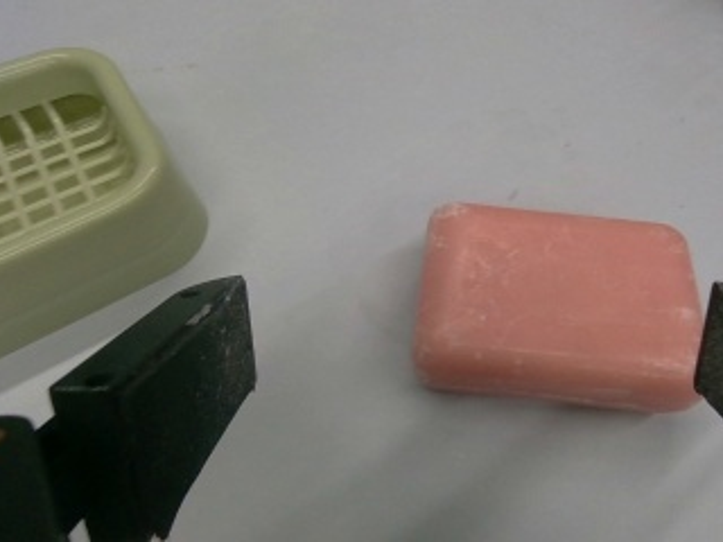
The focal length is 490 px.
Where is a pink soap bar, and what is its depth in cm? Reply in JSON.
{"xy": [559, 306], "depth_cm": 12.6}
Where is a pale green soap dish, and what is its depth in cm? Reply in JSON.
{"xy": [77, 213], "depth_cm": 13.4}
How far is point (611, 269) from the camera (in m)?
0.132
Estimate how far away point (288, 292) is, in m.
0.160
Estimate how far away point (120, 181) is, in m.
0.162
